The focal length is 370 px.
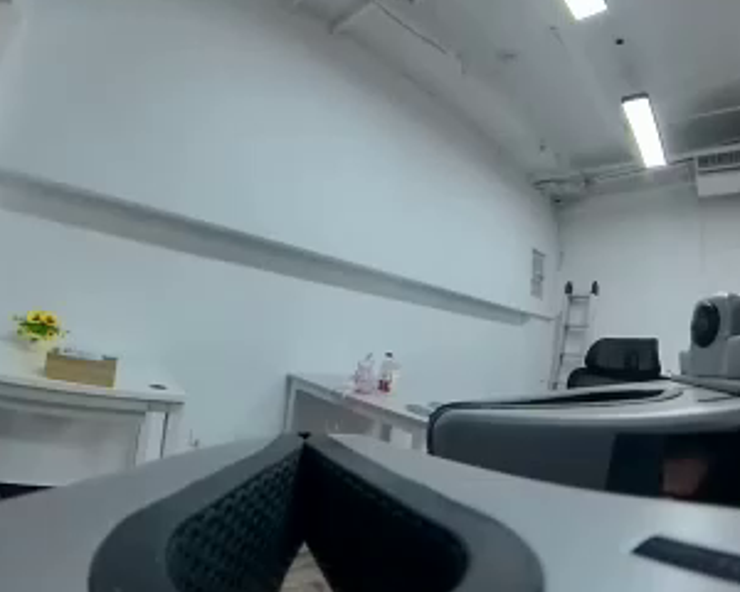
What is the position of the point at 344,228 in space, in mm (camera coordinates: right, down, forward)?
(-148, -402, 2179)

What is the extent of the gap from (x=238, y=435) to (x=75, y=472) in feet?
2.739

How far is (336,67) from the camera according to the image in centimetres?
214.9

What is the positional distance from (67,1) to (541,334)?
207.54 inches

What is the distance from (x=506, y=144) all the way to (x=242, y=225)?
3.055m

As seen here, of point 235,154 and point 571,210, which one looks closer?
point 235,154

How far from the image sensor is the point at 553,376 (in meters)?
4.622

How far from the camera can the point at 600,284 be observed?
173.49 inches

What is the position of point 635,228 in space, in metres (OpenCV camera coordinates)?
(3.258, -0.751, 4.170)

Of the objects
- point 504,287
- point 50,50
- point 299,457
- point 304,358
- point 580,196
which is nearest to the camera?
point 299,457

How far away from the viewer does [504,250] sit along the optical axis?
12.093 feet

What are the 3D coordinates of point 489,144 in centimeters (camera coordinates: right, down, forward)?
(124.3, -150.0, 357.4)

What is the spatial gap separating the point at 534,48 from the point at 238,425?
332.6cm

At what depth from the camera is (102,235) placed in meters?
1.361

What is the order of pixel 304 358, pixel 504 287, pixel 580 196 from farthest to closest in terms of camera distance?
pixel 580 196, pixel 504 287, pixel 304 358

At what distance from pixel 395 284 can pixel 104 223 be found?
1.920 metres

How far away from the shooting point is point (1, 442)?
3.434 feet

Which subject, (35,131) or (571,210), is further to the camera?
(571,210)

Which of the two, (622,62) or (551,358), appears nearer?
(622,62)

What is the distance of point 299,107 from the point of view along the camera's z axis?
1946 mm

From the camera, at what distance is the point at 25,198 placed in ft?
3.656

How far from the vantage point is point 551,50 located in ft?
8.137

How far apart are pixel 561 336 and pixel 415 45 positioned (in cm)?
383.2
